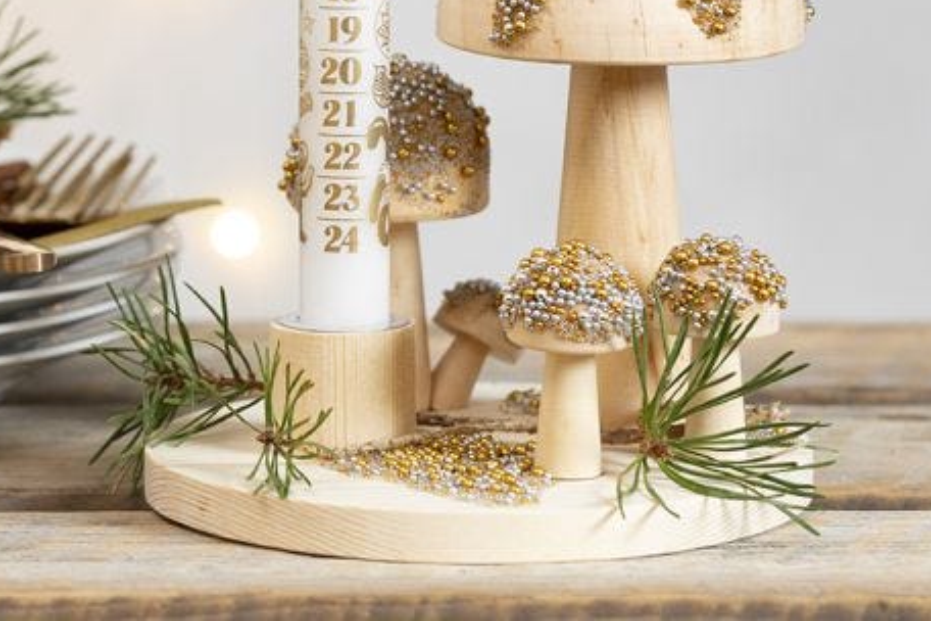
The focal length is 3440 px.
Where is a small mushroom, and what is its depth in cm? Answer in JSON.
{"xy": [431, 178], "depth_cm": 84.3}
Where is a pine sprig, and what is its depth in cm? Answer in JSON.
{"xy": [203, 387], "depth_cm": 84.8}
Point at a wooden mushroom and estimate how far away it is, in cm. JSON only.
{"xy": [621, 17], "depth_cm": 79.6}
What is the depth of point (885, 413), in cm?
93.8
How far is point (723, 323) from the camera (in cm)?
79.7
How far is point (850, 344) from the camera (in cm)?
102.1
